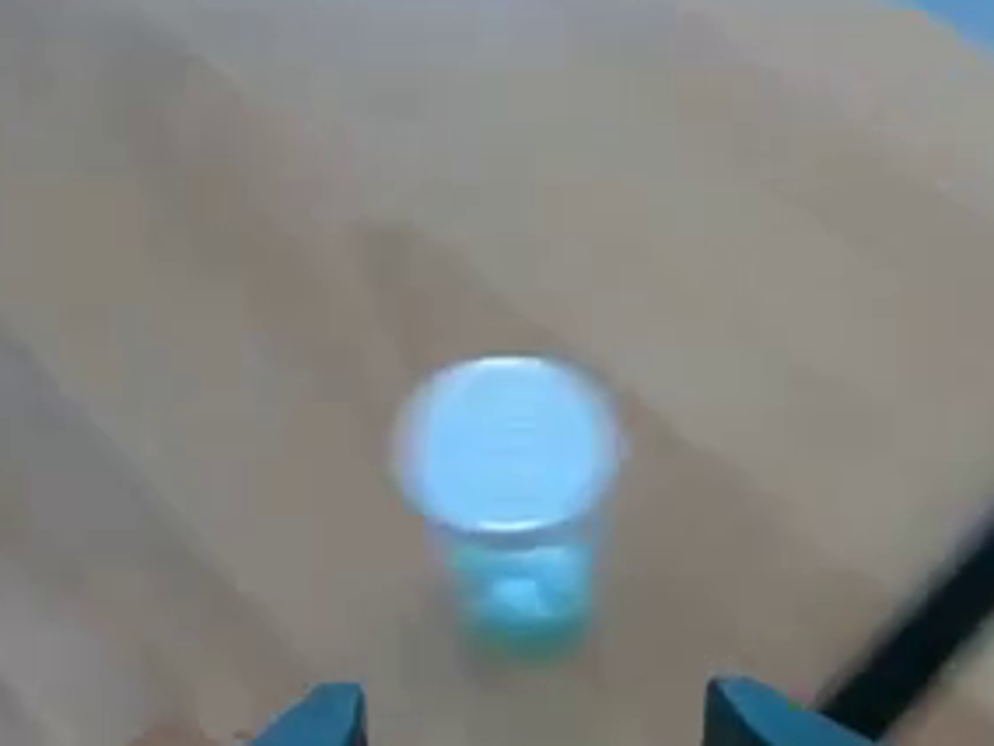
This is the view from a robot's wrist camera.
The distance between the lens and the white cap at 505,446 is 15.3 cm.
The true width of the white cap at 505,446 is 3.0 cm.
